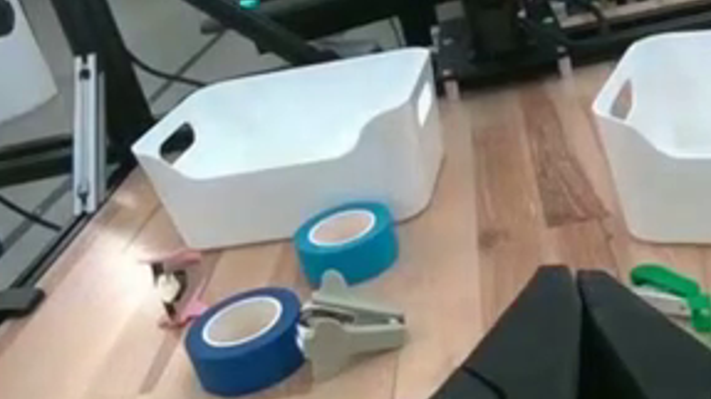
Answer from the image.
Could you estimate how far point (360, 30) is from the camera (inches)? Answer: 43.2
Could you estimate how far point (362, 320) is from the camera (inches)? Answer: 17.0
Could you estimate how far point (645, 291) is from the camera (inches)? Answer: 15.1
Could you estimate how far point (514, 209) is from the camera (inches)? Answer: 20.2
Could you estimate how far point (137, 216) is from the camera (inches)? Answer: 26.5
Could you estimate how far point (652, 301) is from the camera (inches)? Answer: 14.8
